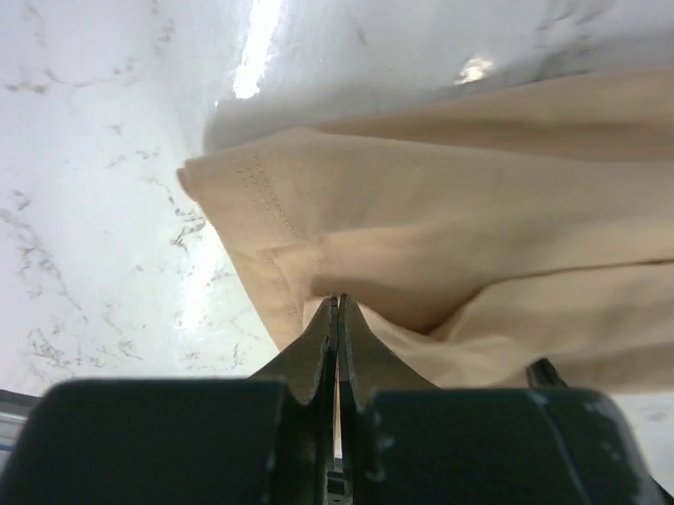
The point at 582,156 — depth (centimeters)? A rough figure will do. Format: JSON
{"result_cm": 16}
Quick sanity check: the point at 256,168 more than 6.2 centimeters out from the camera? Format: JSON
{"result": true}
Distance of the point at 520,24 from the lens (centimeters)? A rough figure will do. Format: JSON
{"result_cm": 13}
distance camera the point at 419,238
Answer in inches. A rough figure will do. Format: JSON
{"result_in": 7}
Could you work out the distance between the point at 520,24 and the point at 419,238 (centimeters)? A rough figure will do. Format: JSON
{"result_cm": 9}
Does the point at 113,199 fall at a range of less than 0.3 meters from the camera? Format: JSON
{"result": true}
